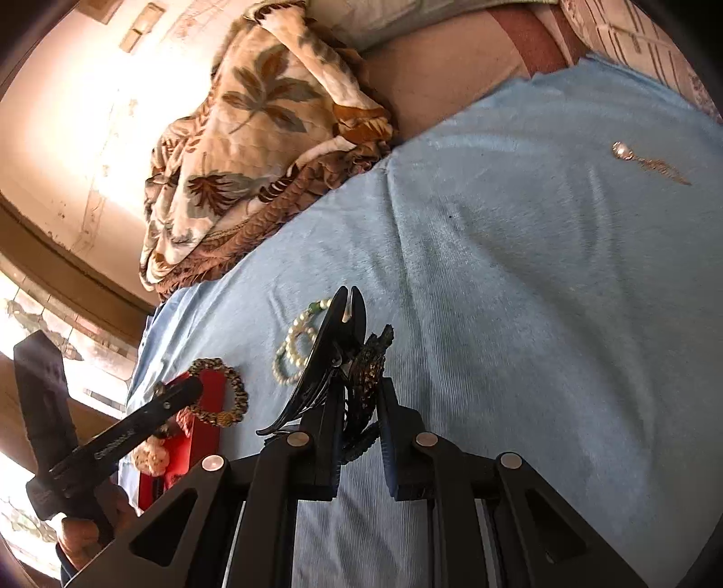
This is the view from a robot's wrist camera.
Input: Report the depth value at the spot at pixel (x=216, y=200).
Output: 385 mm
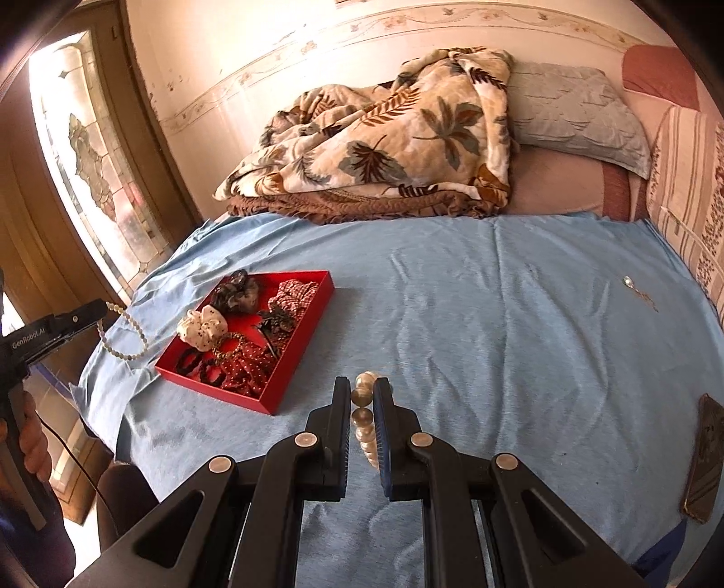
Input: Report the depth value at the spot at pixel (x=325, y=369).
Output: 335 mm
